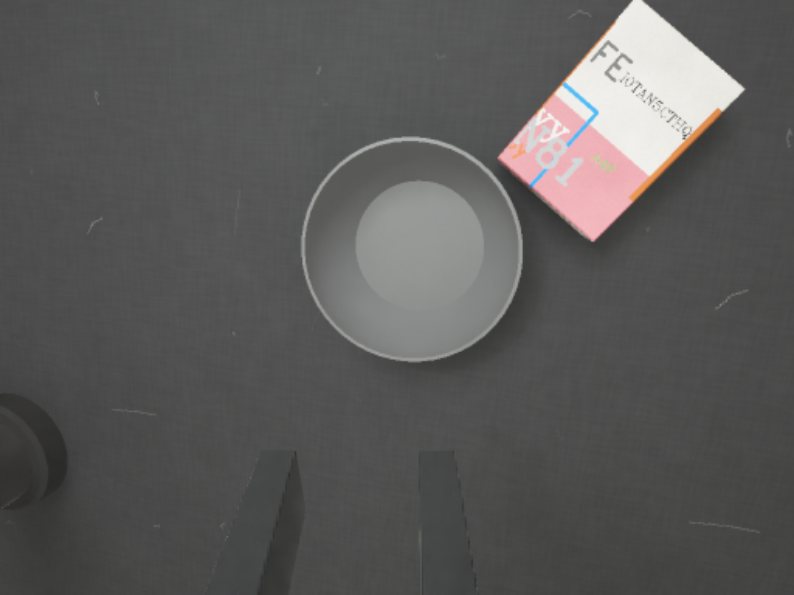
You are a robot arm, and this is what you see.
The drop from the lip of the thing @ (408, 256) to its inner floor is 3.4 cm.
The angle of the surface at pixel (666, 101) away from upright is 90 deg.
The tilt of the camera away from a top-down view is 17 deg.
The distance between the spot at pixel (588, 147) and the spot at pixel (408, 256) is 11.0 cm.
